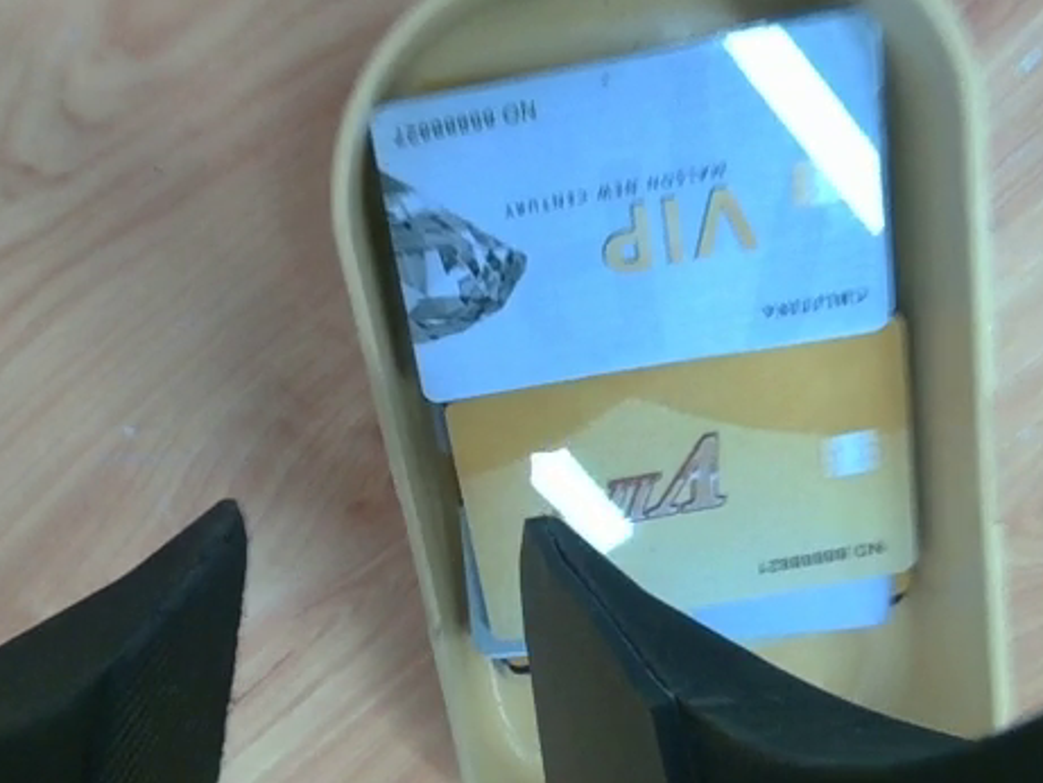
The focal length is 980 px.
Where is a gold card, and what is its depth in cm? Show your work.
Location: (720, 467)
Opposite edges: (470, 526), (910, 443)
Size in pixels = √((910 - 470)² + (526 - 443)²) = 448 px
True size ≈ 8.5 cm
Depth = focal length · true size / size in pixels = 980 · 8.5 / 448 = 18.6 cm
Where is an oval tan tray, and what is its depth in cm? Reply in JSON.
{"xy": [548, 10], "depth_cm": 18.6}
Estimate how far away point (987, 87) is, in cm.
18.8
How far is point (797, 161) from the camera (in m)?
0.168
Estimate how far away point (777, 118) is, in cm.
16.6
